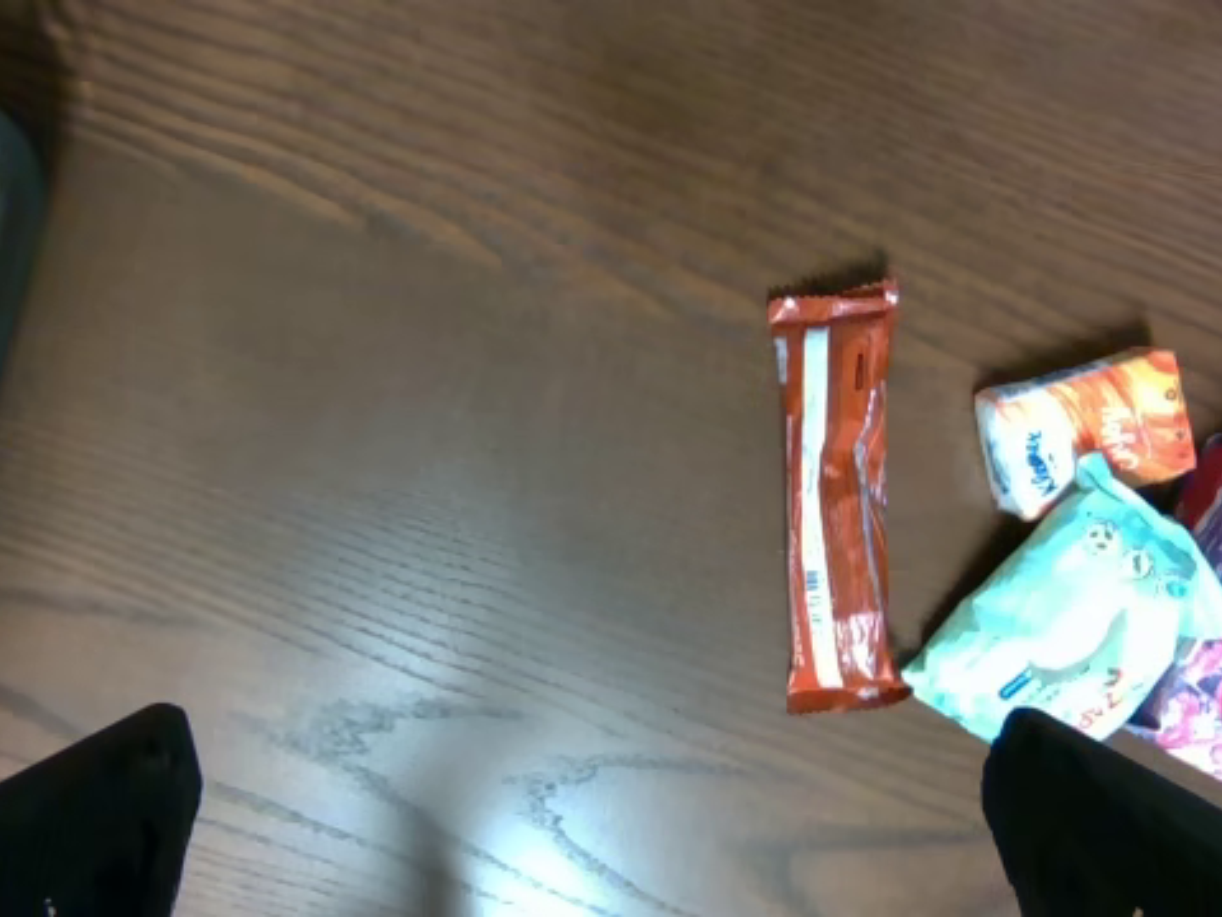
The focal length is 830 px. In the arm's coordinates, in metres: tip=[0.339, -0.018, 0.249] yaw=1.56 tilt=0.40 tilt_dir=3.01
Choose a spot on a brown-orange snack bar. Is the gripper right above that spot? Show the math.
Brown-orange snack bar: pixel (828, 329)
Spot straight below the gripper: (553, 501)
Gap right in the image ≈ 0.111 m
Gap up in the image ≈ 0.073 m
Image right, in the arm's axes = (cos(yaw), sin(yaw)) = (cos(1.56), sin(1.56)) = (0.011, 1.000)
Image up, in the arm's axes = (-sin(yaw), cos(yaw)) = (-1.000, 0.011)
Move = gap right · image right + gap up · image up = 0.111 · (0.011, 1.000) + 0.073 · (-1.000, 0.011) = (-0.072, 0.112) m
New position = tip + move = (0.339, -0.018) + (-0.072, 0.112) = (0.267, 0.094) m
Length of the move = √((-0.072)² + 0.112²) = 0.133 m
Lined up (within 0.02 m)? 0.133 ≥ 0.02, so no
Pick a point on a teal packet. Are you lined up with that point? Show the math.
Teal packet: pixel (1055, 645)
Spot straight below the gripper: (553, 501)
Gap right in the image ≈ 0.199 m
Gap up in the image ≈ -0.052 m
Image right, in the arm's axes = (cos(yaw), sin(yaw)) = (cos(1.56), sin(1.56)) = (0.011, 1.000)
Image up, in the arm's axes = (-sin(yaw), cos(yaw)) = (-1.000, 0.011)
Move = gap right · image right + gap up · image up = 0.199 · (0.011, 1.000) + (-0.052) · (-1.000, 0.011) = (0.054, 0.198) m
New position = tip + move = (0.339, -0.018) + (0.054, 0.198) = (0.393, 0.180) m
Length of the move = √(0.054² + 0.198²) = 0.205 m
Lined up (within 0.02 m)? 0.205 ≥ 0.02, so no
